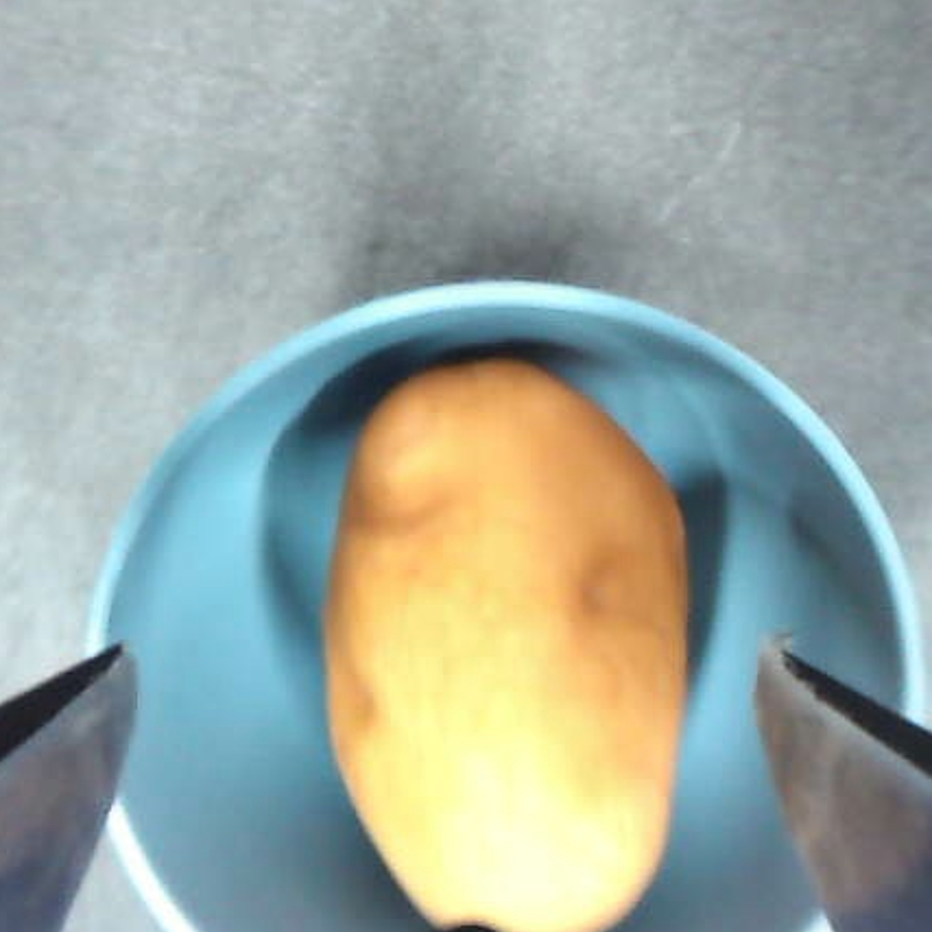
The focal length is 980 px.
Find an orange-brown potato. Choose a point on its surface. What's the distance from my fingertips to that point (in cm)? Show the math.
Where the fingertips would meet: pixel (459, 669), depth ≈ 13.4 cm
Orange-brown potato: pixel (505, 644), depth ≈ 13.4 cm
Ahead = object depth - fingertip depth = 13.4 - 13.4 = 0.0 cm
Right of the fingertips ≈ 0.6 cm
Down from the fingertips ≈ -0.3 cm
Total distance = sqrt(ahead^2 + right^2 + down^2) = sqrt(0.0^2 + 0.6^2 + (-0.3)^2) = 0.7 cm
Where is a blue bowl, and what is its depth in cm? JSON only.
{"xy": [193, 677], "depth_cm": 16.3}
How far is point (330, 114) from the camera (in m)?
0.188
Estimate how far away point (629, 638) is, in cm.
13.8
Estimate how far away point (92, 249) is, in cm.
19.2
